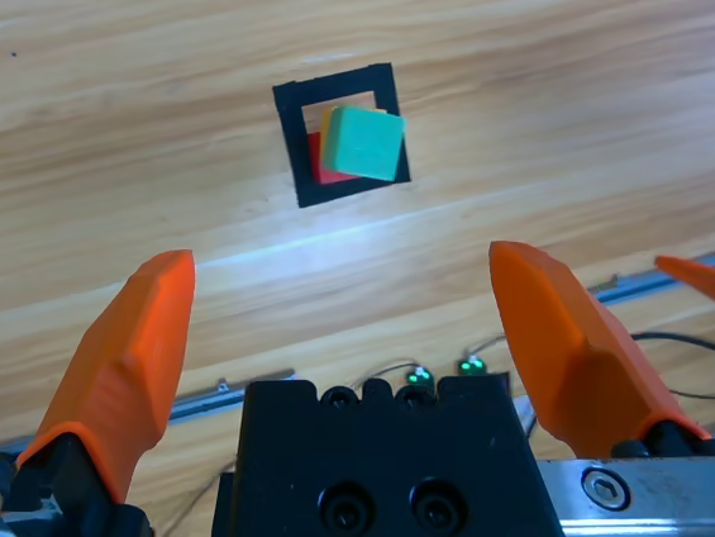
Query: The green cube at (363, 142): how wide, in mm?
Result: 61
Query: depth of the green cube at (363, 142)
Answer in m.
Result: 0.341
